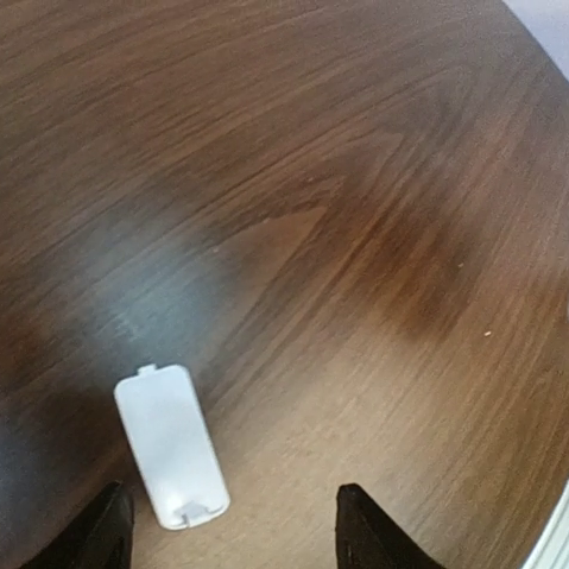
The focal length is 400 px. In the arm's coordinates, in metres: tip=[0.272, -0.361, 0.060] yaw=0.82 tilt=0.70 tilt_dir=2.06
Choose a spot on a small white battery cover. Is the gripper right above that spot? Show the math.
Small white battery cover: pixel (157, 403)
Where the gripper would land: (199, 469)
Offset right in the image ≈ -0.016 m
Offset up in the image ≈ 0.025 m
Image right, in the arm's axes = (cos(yaw), sin(yaw)) = (cos(0.82), sin(0.82)) = (0.682, 0.731)
Image up, in the arm's axes = (-sin(yaw), cos(yaw)) = (-0.731, 0.682)
Move = offset right × image right + offset up × image up = -0.016 × (0.682, 0.731) + 0.025 × (-0.731, 0.682) = (-0.029, 0.005) m
Goal = tip + move = (0.272, -0.361) + (-0.029, 0.005) = (0.243, -0.356) m
Distance to move = √((-0.029)² + 0.005²) = 0.029 m
Lined up (within 0.02 m)? 0.029 ≥ 0.02, so no
